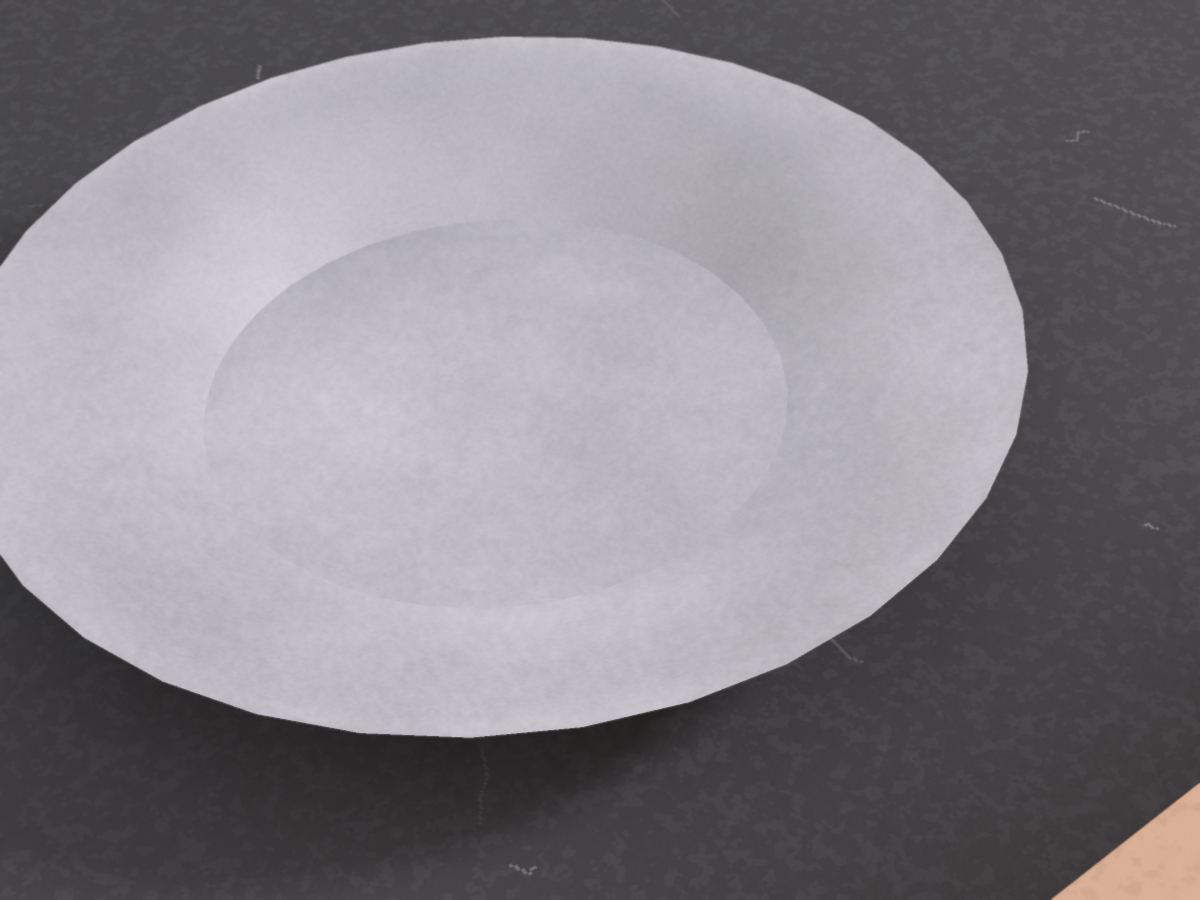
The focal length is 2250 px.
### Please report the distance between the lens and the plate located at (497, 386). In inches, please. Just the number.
14.3

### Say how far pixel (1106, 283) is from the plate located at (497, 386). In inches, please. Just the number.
4.2

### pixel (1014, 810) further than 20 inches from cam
no

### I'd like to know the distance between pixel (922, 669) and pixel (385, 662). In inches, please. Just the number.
3.0

